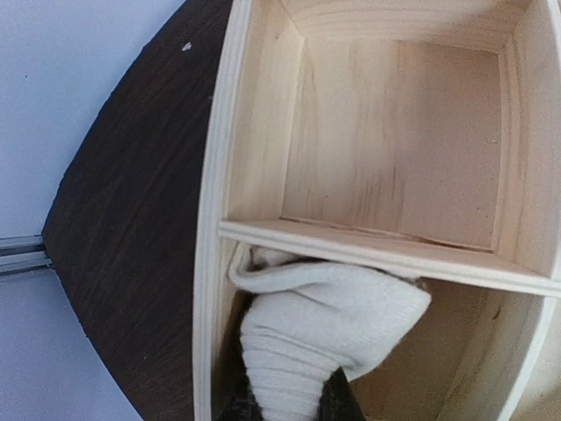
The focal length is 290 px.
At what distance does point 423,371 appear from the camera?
0.331 feet

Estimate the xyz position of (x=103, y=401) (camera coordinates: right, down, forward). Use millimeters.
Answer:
(-160, 157, 187)

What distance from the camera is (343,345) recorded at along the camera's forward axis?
72mm

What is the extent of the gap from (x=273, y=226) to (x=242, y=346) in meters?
0.036

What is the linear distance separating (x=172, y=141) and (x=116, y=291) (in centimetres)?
10.0

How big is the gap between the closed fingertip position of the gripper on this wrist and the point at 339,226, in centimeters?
5.5

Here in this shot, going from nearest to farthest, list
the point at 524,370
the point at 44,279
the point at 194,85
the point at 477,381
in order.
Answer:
the point at 524,370
the point at 477,381
the point at 194,85
the point at 44,279

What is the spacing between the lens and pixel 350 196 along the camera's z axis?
0.358ft

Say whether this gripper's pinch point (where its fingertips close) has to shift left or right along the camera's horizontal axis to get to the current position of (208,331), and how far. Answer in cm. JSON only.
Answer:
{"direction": "left", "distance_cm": 2.4}

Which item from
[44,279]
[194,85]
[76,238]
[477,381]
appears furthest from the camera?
[44,279]

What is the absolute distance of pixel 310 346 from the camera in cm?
7.4

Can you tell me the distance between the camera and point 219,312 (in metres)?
0.081

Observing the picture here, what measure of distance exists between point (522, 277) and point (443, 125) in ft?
0.216

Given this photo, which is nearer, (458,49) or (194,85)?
(458,49)

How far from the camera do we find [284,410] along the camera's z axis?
6.6cm

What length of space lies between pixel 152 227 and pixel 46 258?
7.48 inches

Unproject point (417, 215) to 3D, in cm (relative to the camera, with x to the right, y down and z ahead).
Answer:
(4.7, -0.1, 10.1)

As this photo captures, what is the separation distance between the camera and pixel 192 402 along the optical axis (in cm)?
14.5

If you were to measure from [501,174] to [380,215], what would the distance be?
50mm

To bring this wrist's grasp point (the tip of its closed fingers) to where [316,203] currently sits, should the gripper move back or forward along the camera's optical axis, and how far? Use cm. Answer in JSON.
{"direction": "forward", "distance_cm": 2.0}

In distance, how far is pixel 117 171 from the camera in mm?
154

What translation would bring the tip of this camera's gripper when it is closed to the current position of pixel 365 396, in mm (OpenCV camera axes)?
(32, 24, 15)

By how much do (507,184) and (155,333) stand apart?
0.603 ft

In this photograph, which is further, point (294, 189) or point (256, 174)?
point (294, 189)

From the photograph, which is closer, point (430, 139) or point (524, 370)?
point (524, 370)

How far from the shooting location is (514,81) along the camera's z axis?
0.075m

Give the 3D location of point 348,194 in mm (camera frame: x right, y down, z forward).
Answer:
(22, -9, 109)
